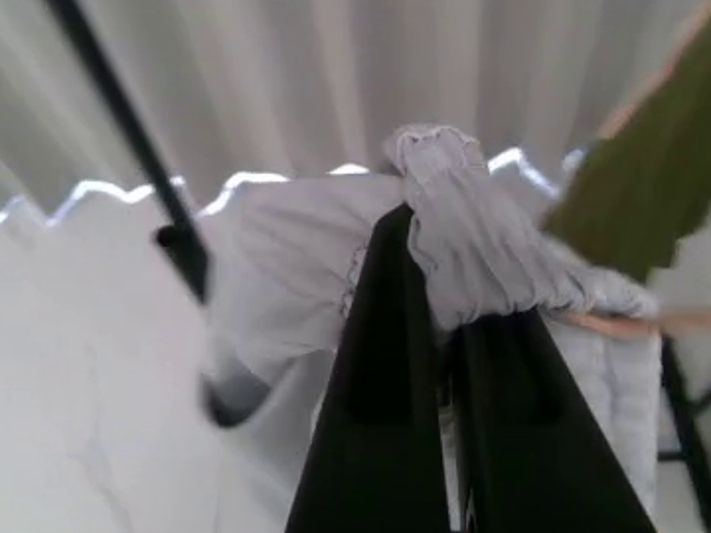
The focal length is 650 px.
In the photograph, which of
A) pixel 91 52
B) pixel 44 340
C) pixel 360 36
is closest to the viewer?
pixel 91 52

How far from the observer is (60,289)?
4.848 feet

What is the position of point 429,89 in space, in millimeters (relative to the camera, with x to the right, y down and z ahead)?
(156, -365, 1297)

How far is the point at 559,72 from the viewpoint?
122.8 cm

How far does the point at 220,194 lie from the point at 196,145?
0.168 m

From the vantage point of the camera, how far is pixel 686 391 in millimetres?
1198

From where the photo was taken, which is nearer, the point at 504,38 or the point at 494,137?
the point at 504,38

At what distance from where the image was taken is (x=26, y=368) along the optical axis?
138.3cm

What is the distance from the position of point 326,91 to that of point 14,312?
0.864 m

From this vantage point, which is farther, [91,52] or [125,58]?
[125,58]

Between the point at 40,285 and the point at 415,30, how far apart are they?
1022 mm

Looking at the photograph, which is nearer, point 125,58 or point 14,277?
point 125,58

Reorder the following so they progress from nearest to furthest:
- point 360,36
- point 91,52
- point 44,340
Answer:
point 91,52, point 360,36, point 44,340

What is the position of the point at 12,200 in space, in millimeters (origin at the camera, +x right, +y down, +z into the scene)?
(-839, -163, 1573)

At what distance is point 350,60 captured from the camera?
120.4 cm

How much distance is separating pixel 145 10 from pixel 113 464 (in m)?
0.860

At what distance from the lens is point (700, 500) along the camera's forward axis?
1102mm

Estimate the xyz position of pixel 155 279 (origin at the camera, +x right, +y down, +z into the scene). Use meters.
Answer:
(-0.455, 0.029, 1.470)

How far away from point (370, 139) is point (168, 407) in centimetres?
70.5

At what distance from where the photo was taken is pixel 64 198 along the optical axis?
5.152ft

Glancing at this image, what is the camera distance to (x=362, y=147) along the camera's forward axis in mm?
1414

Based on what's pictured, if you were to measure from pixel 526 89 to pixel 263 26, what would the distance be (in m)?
0.553

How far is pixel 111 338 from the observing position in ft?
4.599
